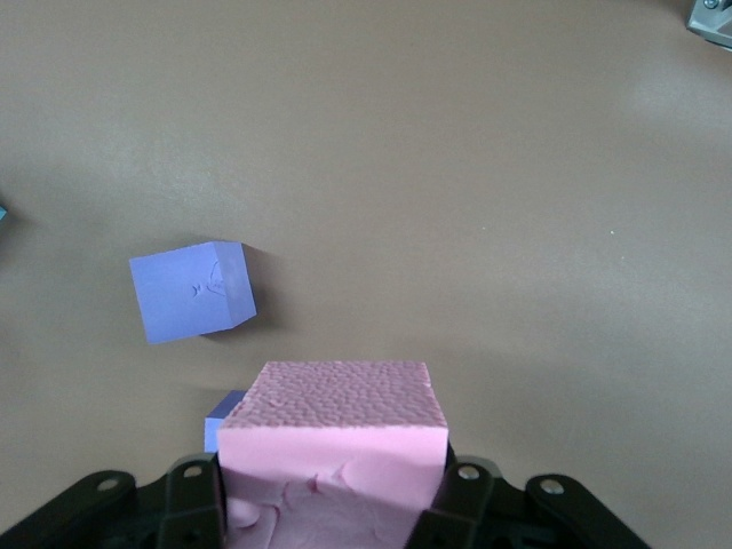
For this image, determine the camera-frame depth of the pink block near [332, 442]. The pink block near [332, 442] sits about 4.3in away.
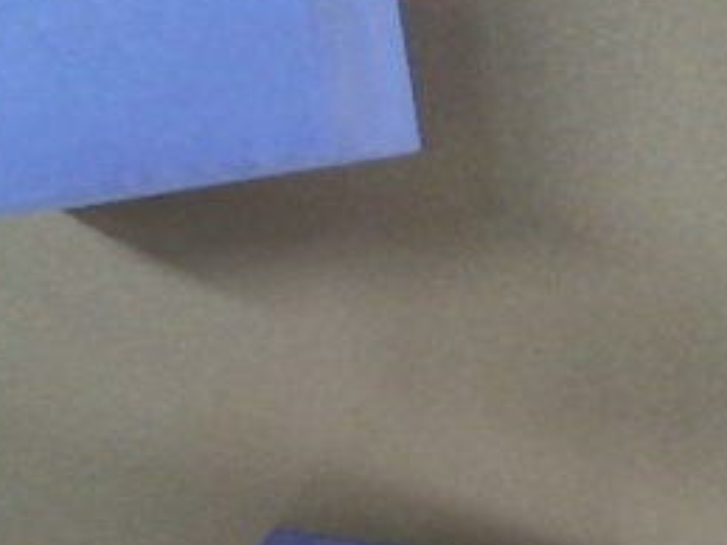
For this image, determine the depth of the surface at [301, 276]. The surface at [301, 276] sits about 6.9in away.
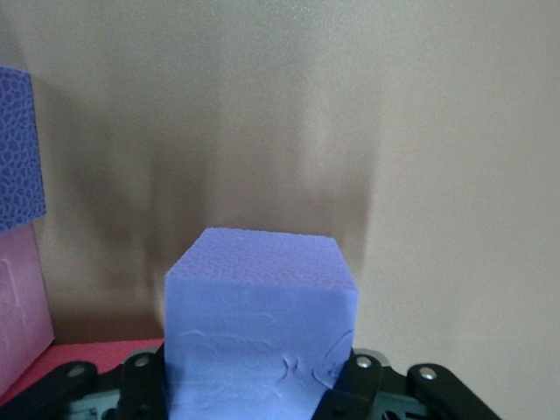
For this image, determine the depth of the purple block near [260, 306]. The purple block near [260, 306] sits about 4.1in away.
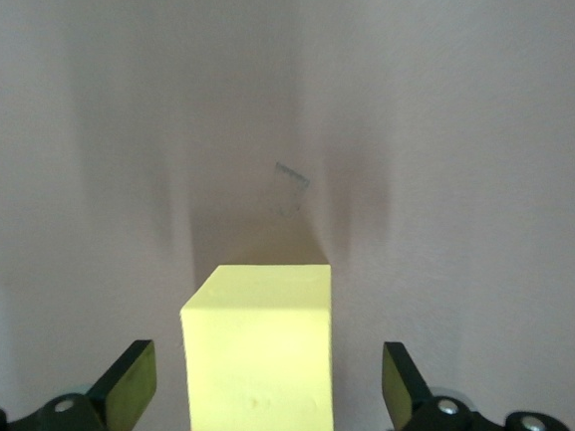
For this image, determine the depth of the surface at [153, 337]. The surface at [153, 337] sits about 9.0in away.
